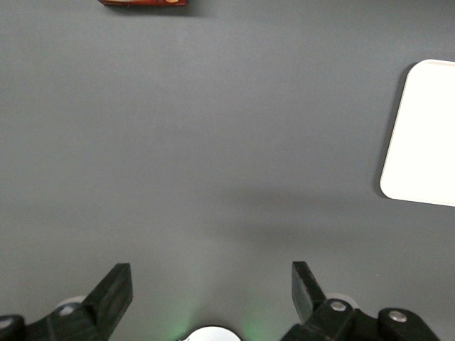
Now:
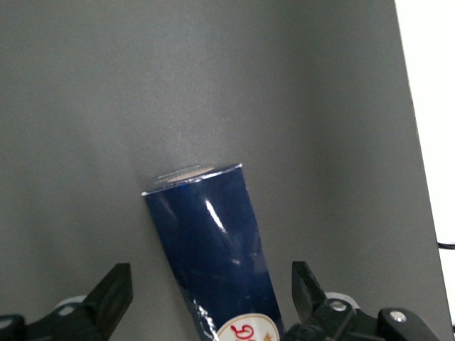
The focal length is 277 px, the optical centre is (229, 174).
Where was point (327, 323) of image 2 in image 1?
on the gripper
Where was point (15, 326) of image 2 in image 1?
on the gripper
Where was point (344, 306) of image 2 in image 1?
on the gripper
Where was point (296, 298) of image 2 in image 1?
on the gripper
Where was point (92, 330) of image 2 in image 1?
on the gripper
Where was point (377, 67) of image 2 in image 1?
out of view
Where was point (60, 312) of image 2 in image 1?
on the gripper
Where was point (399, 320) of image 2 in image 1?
on the gripper
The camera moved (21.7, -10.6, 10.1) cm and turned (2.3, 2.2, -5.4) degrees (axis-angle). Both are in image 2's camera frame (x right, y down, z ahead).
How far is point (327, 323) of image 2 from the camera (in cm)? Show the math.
Same point in image 1: it moves with the camera, so can't triangulate
Depth by eye ≈ 9.3 cm
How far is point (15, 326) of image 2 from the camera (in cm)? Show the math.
Same point in image 1: it moves with the camera, so can't triangulate
Depth by eye ≈ 9.7 cm
